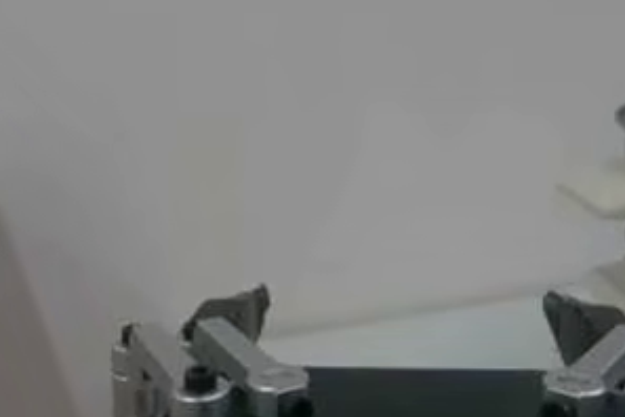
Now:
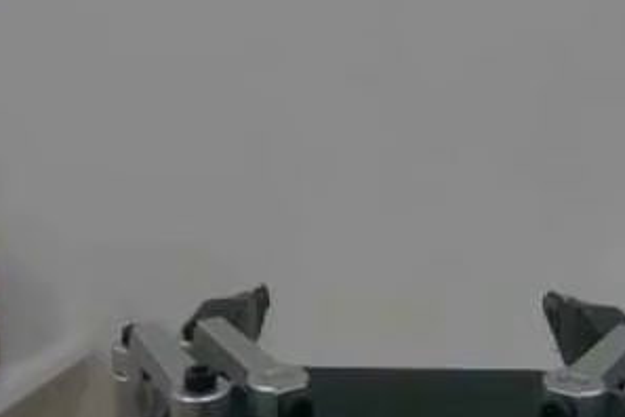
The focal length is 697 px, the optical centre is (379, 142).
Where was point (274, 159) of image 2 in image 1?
[167, 14]
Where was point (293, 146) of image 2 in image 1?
[186, 2]
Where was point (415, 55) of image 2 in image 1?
out of view
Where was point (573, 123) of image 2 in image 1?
out of view
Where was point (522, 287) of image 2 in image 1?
[406, 145]
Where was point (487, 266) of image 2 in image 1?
[372, 124]
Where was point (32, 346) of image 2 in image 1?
out of view
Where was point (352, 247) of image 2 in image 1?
[243, 103]
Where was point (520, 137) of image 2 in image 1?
[408, 0]
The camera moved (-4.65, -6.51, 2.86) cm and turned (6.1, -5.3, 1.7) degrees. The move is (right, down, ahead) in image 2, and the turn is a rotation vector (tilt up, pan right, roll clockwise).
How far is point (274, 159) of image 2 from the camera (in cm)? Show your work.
In image 1: (167, 14)
Lens distortion: small
Without the rotation = (167, 14) rotated by (-6.1, 5.3, -1.7) degrees = (236, 97)
Parallax in y = 97 - 159 = -62 px
Pixels from centre = 97 - 142 = -45 px
Depth = (focal length × move down - pixels from centre × move ahead) / parallax = (697 × (-6.51) - (-45) × 2.86) / (-62) = (-4537.47 - (-128.7)) / (-62) = -4408.77 / (-62) = 71.1 cm
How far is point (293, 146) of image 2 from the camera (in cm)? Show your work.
In image 1: (186, 2)
Lens distortion: small
Without the rotation = (186, 2) rotated by (-6.1, 5.3, -1.7) degrees = (253, 85)
Parallax in y = 85 - 146 = -61 px
Pixels from centre = 85 - 142 = -57 px
Depth = (focal length × move down - pixels from centre × move ahead) / parallax = (697 × (-6.51) - (-57) × 2.86) / (-61) = (-4537.47 - (-163.02)) / (-61) = -4374.45 / (-61) = 71.7 cm
